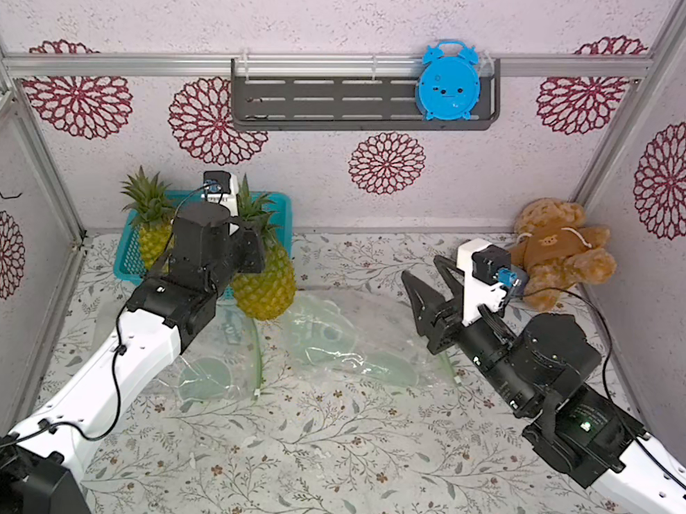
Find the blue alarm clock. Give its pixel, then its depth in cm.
(449, 84), 90.2 cm
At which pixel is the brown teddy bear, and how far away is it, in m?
(562, 253), 1.075 m
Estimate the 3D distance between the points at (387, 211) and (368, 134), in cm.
22.9
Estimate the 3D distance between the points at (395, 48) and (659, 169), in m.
0.547
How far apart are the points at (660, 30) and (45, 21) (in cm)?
107.8
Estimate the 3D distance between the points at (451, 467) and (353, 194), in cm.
63.2
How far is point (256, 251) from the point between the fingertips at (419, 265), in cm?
22.1
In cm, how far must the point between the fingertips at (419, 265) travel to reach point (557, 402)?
22.7
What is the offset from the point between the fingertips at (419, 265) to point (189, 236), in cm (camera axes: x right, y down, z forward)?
-27.4, -3.1, -7.1
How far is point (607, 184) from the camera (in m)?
1.133
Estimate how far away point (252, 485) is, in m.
0.860
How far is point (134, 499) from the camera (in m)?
0.847
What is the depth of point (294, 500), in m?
0.846
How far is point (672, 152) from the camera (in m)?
0.941
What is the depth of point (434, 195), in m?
1.213
